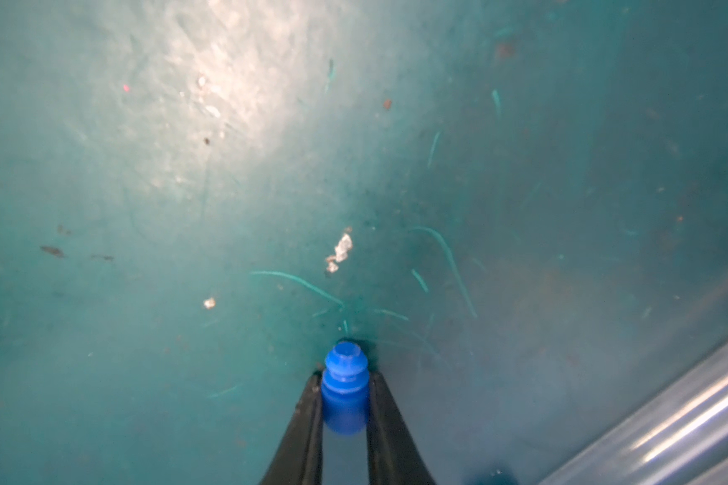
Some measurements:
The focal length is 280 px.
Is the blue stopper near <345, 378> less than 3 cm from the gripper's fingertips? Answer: Yep
